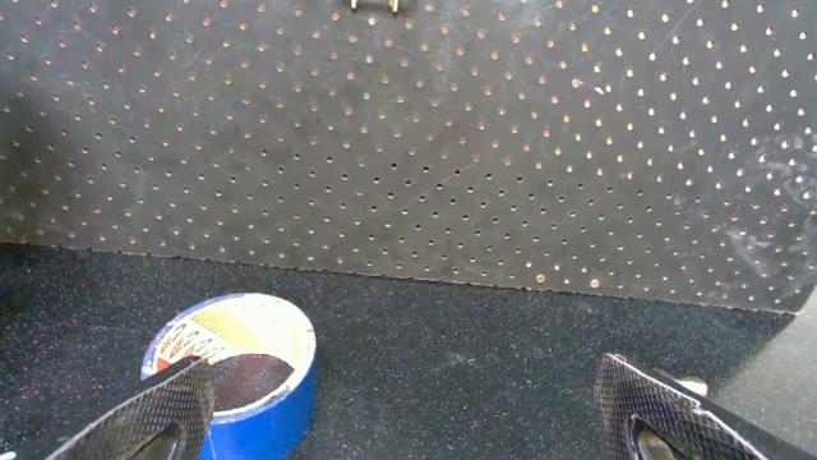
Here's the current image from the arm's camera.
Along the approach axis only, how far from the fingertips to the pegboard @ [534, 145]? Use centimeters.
25.0 centimeters ahead.
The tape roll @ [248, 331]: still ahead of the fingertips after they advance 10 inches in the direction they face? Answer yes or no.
no
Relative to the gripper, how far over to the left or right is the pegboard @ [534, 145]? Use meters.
0.095 meters to the right.
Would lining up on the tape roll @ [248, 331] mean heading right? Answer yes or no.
no
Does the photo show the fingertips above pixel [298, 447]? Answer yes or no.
Yes.
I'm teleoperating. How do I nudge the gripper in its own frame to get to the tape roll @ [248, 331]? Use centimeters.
You'd move 10.8 centimeters to the left, 11.5 centimeters down and 13.9 centimeters forward.
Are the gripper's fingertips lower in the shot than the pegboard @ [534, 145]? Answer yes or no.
Yes.
